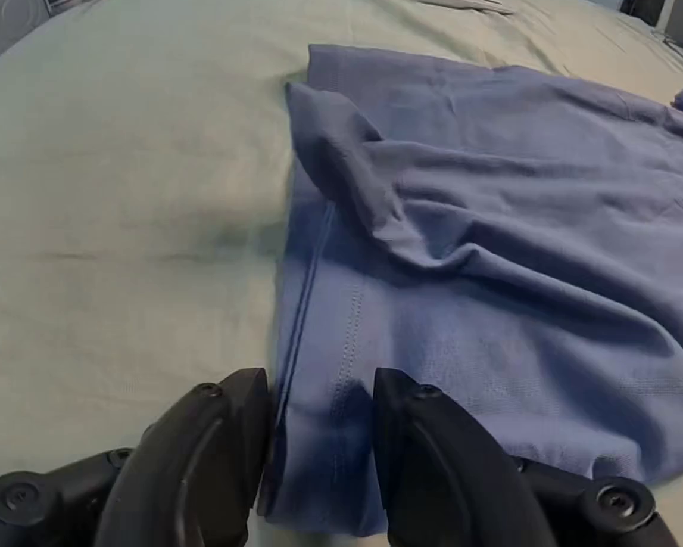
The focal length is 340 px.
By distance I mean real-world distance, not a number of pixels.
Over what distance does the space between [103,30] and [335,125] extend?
528 millimetres

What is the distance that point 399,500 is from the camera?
3.13 inches

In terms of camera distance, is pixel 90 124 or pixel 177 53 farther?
pixel 177 53

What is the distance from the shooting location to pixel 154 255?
139mm

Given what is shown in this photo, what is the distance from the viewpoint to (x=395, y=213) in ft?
0.449

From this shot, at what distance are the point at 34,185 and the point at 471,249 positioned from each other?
26.9 centimetres

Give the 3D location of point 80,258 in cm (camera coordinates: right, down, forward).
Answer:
(-13.0, -0.3, 13.6)

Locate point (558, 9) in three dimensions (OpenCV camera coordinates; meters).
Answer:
(0.423, -0.479, 0.416)

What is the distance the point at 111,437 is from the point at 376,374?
10.0 cm

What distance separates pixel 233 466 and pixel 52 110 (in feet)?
1.124

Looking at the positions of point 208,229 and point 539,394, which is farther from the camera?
point 208,229

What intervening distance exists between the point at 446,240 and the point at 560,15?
0.607 m

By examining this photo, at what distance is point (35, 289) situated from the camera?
126 millimetres

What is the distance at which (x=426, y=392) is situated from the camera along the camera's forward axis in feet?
0.296

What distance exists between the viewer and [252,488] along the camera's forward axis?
9.0 cm

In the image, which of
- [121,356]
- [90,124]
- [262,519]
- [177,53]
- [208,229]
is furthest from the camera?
[177,53]

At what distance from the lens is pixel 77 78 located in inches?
9.66

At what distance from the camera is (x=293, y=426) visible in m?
0.104

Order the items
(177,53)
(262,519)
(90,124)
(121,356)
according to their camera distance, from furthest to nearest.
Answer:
(177,53), (90,124), (121,356), (262,519)

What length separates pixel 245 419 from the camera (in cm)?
8.6

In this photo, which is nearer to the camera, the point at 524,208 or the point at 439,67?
the point at 524,208

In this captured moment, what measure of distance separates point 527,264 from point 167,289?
0.152 meters

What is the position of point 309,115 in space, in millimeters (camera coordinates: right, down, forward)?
(-10, -51, 100)
